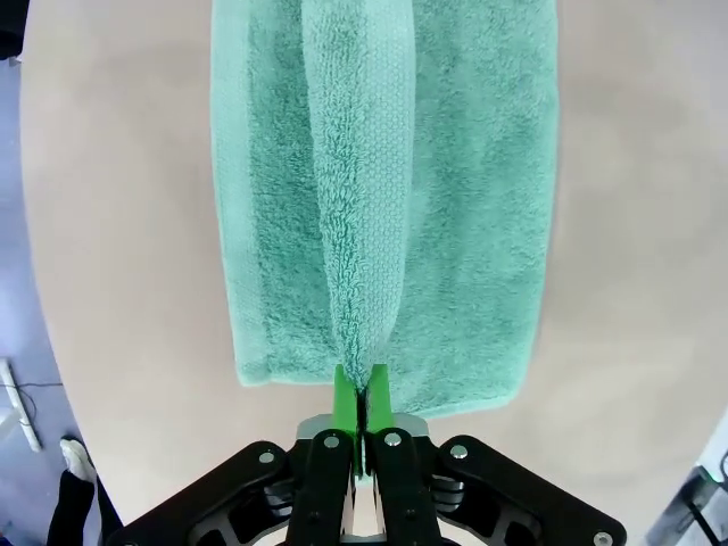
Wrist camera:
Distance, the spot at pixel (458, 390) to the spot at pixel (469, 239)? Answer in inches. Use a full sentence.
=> The distance separating the spot at pixel (458, 390) and the spot at pixel (469, 239) is roughly 3.5 in.
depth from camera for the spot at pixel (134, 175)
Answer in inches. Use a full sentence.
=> The camera sees the spot at pixel (134, 175) at a depth of 7.4 in.
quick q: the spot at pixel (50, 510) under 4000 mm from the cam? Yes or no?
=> Yes
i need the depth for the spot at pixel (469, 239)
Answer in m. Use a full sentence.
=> The distance between the lens and the spot at pixel (469, 239) is 0.194 m.
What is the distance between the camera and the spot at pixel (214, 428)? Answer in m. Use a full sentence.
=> The range from the camera to the spot at pixel (214, 428) is 0.251 m.
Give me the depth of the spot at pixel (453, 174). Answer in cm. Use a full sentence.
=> The distance from the camera to the spot at pixel (453, 174) is 18.5 cm.
